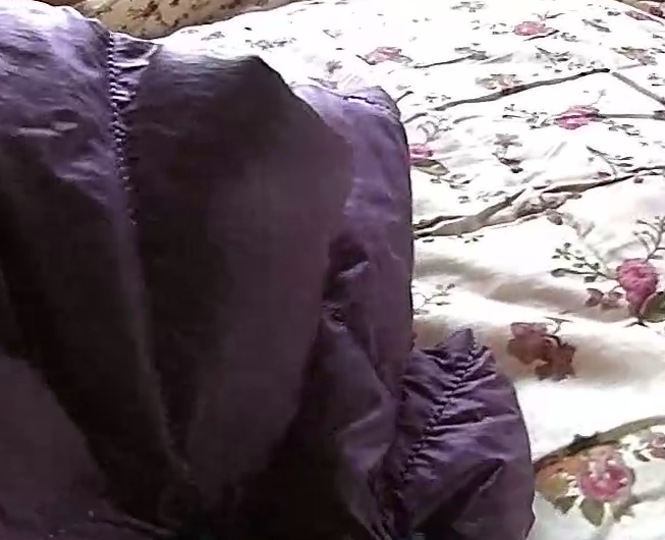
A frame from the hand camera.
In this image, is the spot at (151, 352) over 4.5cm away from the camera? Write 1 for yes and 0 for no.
1

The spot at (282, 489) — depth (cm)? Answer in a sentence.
The z-distance from the camera to the spot at (282, 489) is 11cm.

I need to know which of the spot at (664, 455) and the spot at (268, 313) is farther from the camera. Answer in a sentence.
When the spot at (664, 455) and the spot at (268, 313) are compared by camera distance, the farther is the spot at (664, 455).

